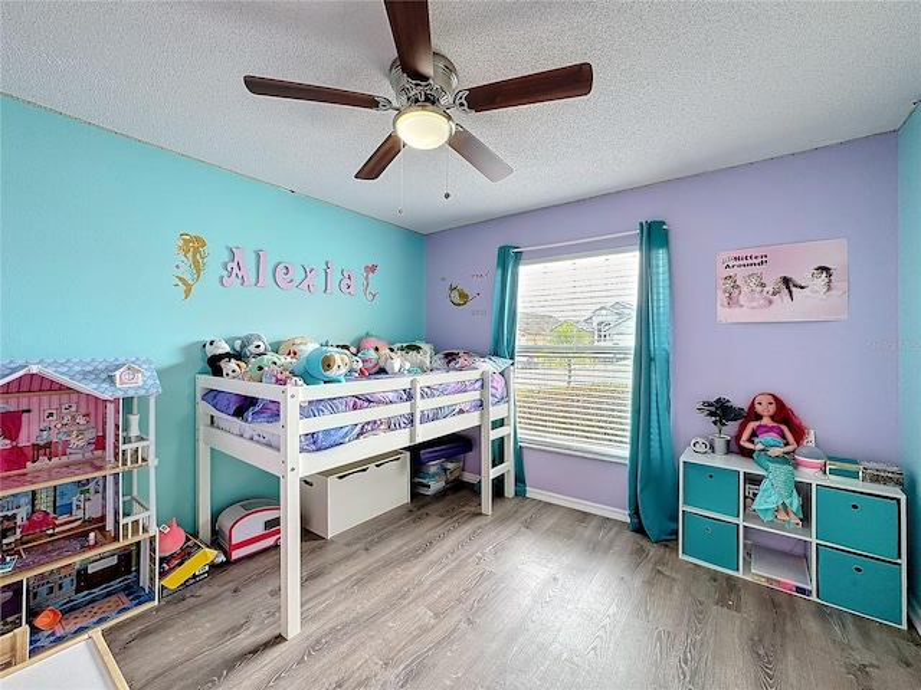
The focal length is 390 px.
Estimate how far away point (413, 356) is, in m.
3.234
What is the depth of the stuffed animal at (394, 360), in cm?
259.7
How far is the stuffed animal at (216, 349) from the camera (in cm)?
234.6
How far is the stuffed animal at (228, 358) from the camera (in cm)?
230.1
